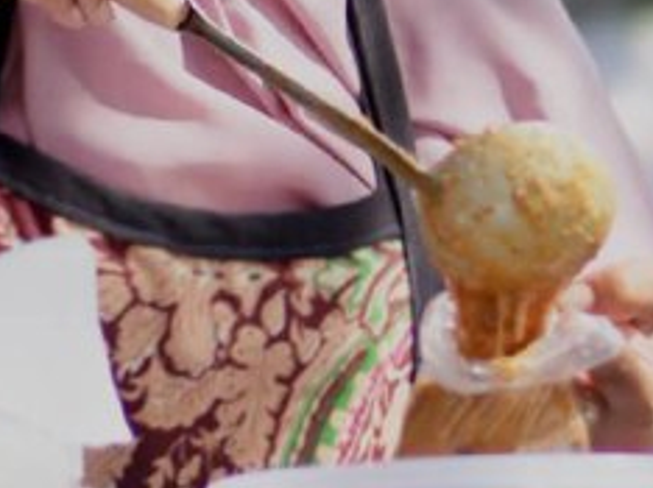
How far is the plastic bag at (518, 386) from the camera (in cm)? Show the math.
Opposite edges: (418, 344), (622, 344)
True size ~ 10.5 cm
Size in pixels = 622 - 418 = 204 px
Focal length ~ 3390 px
Depth = focal length * true size / size in pixels = 3390 * 10.5 / 204 = 174.5 cm
